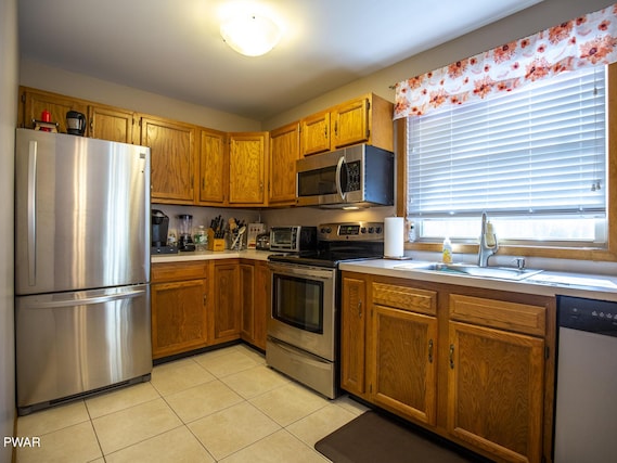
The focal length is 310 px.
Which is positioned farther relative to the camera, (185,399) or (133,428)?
(185,399)

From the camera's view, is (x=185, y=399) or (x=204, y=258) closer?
(x=185, y=399)

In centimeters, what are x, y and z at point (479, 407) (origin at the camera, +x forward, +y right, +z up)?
(149, 82, -84)

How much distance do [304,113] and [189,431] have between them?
2959mm

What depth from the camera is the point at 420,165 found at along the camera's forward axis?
7.98 ft

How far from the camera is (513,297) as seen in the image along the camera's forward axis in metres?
1.39

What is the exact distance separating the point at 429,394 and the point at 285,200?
2.09 meters

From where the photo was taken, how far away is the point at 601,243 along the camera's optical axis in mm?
1670

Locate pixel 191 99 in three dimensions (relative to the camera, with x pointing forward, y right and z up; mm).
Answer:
(3293, -1248, 1409)

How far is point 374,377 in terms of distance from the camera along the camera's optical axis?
1918 millimetres

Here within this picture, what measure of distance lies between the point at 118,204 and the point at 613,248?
296 cm

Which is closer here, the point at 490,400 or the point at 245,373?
the point at 490,400

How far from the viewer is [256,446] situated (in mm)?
1641

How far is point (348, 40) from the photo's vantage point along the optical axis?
2.22 meters

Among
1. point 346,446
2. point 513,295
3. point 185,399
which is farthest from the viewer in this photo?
point 185,399

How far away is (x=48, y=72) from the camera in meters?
2.60

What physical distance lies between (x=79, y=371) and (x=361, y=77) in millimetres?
3119

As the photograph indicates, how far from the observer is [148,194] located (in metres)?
2.32

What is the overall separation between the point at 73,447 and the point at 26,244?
1.17 m

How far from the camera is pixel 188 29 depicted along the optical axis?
2100mm

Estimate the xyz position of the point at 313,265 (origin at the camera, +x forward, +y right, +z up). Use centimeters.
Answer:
(223, 4, -24)

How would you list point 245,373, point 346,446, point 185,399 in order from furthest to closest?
1. point 245,373
2. point 185,399
3. point 346,446

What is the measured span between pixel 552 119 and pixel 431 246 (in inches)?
40.8
